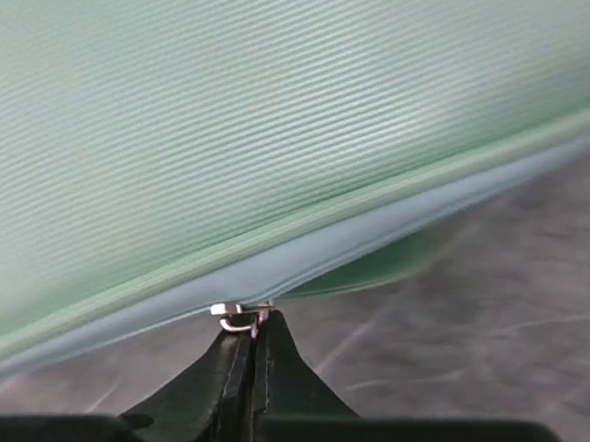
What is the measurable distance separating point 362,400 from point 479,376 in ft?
0.149

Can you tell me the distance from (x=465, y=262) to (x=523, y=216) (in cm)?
2.7

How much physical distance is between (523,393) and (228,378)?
15.5 centimetres

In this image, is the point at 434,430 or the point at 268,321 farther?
the point at 268,321

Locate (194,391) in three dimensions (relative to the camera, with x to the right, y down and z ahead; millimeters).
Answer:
(-16, 28, 86)

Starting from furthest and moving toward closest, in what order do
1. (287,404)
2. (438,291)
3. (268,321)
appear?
(438,291)
(268,321)
(287,404)

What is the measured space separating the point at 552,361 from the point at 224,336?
14.5cm

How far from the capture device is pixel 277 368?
0.319ft

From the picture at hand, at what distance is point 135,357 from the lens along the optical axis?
0.207 metres

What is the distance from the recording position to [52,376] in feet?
0.682

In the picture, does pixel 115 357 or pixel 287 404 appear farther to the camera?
pixel 115 357

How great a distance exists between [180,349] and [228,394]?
12.8 cm

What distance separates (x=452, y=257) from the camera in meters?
0.202

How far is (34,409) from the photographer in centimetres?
20.9

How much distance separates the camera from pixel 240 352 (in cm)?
10.7

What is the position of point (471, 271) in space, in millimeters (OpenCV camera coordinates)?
(66, 19, 202)

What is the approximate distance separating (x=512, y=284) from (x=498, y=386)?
0.130 feet

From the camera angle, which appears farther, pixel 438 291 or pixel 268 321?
pixel 438 291

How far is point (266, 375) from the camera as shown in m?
0.094

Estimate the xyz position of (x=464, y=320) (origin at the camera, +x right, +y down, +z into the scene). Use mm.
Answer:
(64, 38, 204)

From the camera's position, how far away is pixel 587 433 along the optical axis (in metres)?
0.205

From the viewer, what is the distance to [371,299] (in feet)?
0.669

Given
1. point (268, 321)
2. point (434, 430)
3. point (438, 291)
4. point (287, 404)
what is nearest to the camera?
point (434, 430)
